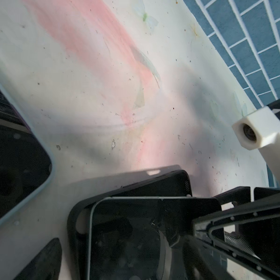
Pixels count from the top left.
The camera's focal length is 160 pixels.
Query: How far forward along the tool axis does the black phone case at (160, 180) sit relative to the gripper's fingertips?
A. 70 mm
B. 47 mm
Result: A
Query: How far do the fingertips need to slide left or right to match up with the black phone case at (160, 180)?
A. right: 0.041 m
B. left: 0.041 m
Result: A
